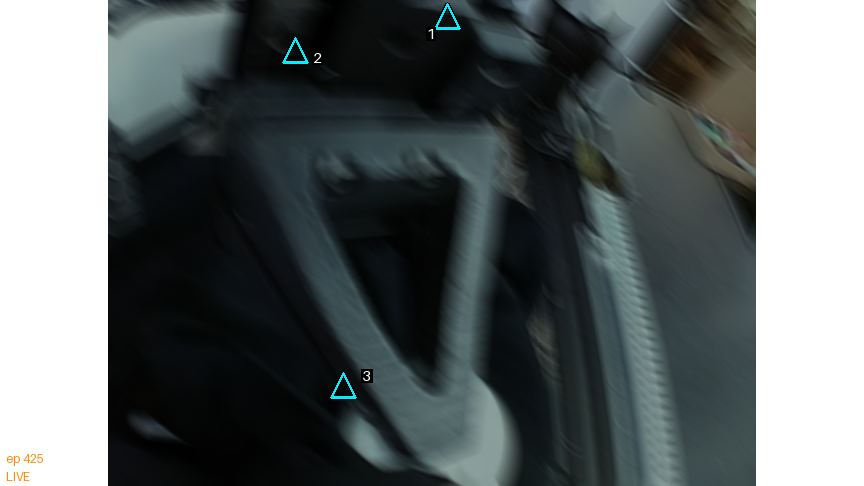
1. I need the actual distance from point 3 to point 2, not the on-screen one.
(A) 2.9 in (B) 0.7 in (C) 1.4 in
(A)
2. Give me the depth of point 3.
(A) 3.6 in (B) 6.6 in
(A)
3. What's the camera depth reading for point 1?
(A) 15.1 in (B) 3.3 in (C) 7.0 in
(B)
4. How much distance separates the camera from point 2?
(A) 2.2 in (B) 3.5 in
(B)
